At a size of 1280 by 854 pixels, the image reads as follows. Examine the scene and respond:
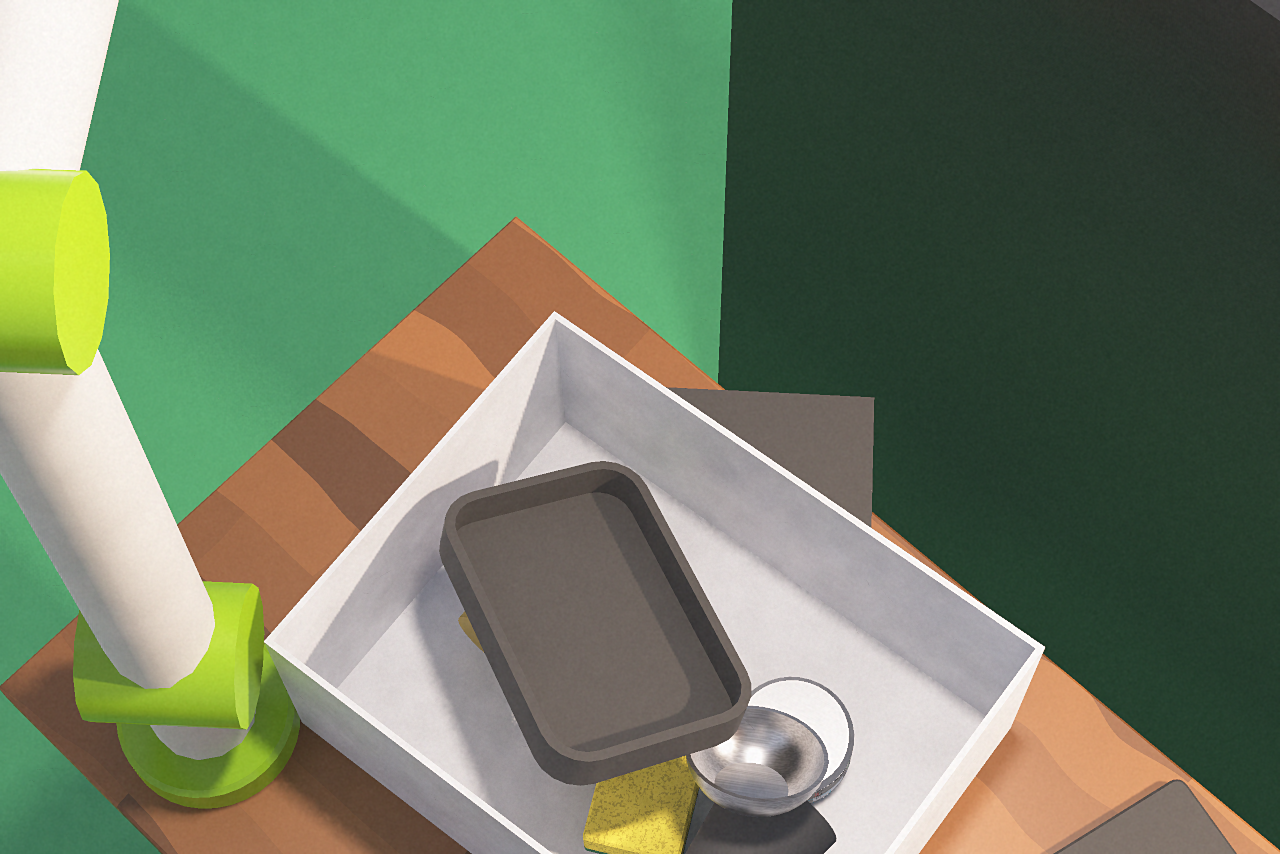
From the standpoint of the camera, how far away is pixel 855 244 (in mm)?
2063

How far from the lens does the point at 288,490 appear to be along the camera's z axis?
5.692 feet

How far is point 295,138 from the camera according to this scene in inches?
114.61

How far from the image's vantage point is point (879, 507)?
8.096 feet

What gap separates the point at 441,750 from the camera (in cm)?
164.6

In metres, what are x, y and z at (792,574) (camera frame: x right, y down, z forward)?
(0.110, 0.106, 1.686)

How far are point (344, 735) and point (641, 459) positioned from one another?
11.78 inches

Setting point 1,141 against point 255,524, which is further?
point 255,524

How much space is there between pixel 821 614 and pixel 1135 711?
0.775 m

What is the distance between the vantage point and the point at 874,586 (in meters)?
1.598

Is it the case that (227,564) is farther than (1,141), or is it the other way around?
(227,564)

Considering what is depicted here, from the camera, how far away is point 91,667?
147.6cm

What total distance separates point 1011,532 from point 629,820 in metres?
0.779

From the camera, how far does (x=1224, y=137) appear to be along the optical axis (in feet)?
5.066

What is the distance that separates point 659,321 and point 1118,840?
1.297 meters

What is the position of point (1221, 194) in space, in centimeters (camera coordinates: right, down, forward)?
(39.5, -15.8, 159.3)

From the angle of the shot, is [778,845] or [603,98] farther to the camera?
[603,98]

